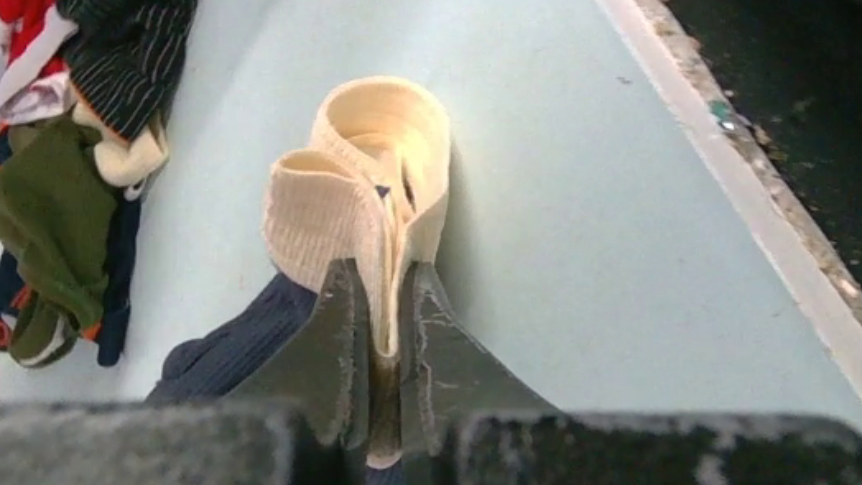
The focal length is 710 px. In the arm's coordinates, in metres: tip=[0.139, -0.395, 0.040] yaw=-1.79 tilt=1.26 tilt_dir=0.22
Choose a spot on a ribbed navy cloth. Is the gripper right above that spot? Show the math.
Ribbed navy cloth: at (209, 362)
Spot straight below the gripper: (498, 283)
Offset right in the image ≈ -0.085 m
Offset up in the image ≈ -0.021 m
Image right, in the arm's axes = (cos(yaw), sin(yaw)) = (cos(-1.79), sin(-1.79)) = (-0.217, -0.976)
Image up, in the arm's axes = (-sin(yaw), cos(yaw)) = (0.976, -0.217)
Move = offset right * image right + offset up * image up = -0.085 * (-0.217, -0.976) + (-0.021) * (0.976, -0.217) = (-0.002, 0.088) m
Target = tip + move = (0.139, -0.395) + (-0.002, 0.088) = (0.137, -0.307) m
Distance to move = sqrt((-0.002)^2 + 0.088^2) = 0.088 m
Lined up (within 0.02 m)? 0.088 >= 0.02, so no
